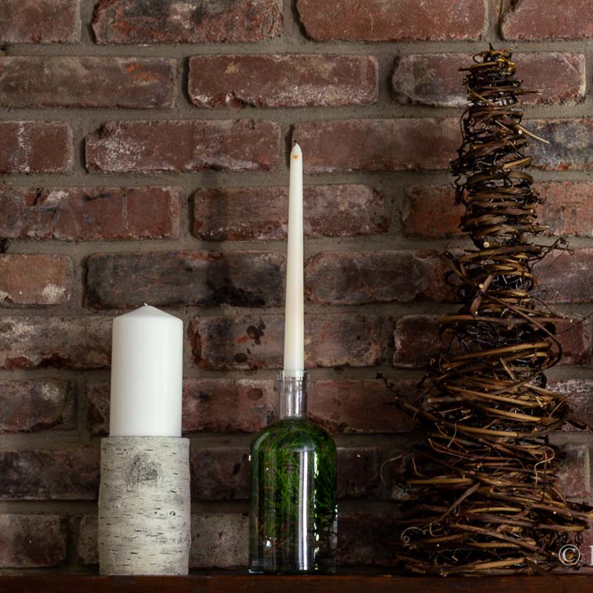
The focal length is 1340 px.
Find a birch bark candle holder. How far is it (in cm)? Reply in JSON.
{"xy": [144, 506], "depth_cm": 124.1}
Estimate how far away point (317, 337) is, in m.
1.390
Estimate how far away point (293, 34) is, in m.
1.421
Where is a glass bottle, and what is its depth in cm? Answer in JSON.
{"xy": [293, 489], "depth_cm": 125.0}
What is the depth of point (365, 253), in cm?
139.4
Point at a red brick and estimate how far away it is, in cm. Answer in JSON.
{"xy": [428, 342], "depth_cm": 138.5}
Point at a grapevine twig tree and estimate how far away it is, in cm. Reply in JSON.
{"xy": [491, 370], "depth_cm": 124.0}
